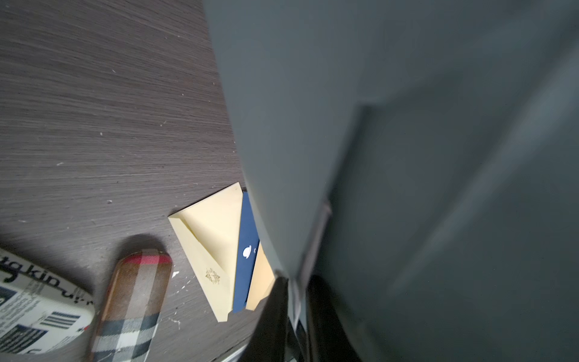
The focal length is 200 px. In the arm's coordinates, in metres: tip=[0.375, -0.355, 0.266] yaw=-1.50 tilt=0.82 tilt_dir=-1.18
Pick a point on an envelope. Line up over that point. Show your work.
Envelope: at (206, 224)
Spot straight below the gripper: (160, 183)
Gap right in the image ≈ 0.050 m
Gap up in the image ≈ -0.070 m
Image right, in the arm's axes = (cos(yaw), sin(yaw)) = (cos(-1.50), sin(-1.50)) = (0.071, -0.997)
Image up, in the arm's axes = (-sin(yaw), cos(yaw)) = (0.997, 0.071)
Move = gap right · image right + gap up · image up = 0.050 · (0.071, -0.997) + (-0.070) · (0.997, 0.071) = (-0.066, -0.055) m
Goal = tip + move = (0.375, -0.355) + (-0.066, -0.055) = (0.309, -0.410) m
Distance to move = √((-0.066)² + (-0.055)²) = 0.086 m
Lined up before the move (within 0.02 m)? 0.086 ≥ 0.02, so no
